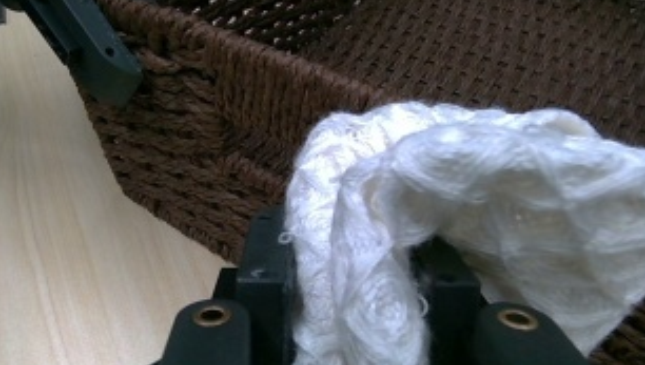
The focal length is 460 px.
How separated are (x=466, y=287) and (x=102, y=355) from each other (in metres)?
0.17

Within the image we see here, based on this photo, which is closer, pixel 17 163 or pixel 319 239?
pixel 319 239

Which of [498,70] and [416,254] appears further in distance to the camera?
[498,70]

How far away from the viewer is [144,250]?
8.84 inches

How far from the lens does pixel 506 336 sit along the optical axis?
66mm

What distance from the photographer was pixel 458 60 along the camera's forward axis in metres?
0.34

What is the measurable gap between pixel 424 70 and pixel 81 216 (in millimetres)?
240

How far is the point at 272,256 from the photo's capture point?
0.08 m

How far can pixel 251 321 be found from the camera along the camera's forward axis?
0.243 feet

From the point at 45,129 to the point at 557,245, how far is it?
0.30 m

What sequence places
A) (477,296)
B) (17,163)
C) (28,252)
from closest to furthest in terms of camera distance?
(477,296) < (28,252) < (17,163)

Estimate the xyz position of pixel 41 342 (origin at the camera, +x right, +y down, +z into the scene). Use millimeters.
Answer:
(-123, 70, 188)

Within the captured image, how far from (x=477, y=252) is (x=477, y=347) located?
0.071 feet

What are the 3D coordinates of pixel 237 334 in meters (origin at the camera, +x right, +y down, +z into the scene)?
(-0.012, 0.022, 0.064)

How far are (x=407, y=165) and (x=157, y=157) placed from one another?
149mm

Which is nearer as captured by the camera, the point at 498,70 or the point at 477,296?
the point at 477,296

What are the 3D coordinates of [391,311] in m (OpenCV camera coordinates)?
(0.011, 0.021, 0.074)

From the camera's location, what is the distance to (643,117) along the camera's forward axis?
30.2cm

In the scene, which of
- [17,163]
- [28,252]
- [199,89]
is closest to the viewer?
[199,89]

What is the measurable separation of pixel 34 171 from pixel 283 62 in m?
0.21

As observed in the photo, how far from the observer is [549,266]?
0.266 feet

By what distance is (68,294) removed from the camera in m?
0.20

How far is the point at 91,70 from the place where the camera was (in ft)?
0.48
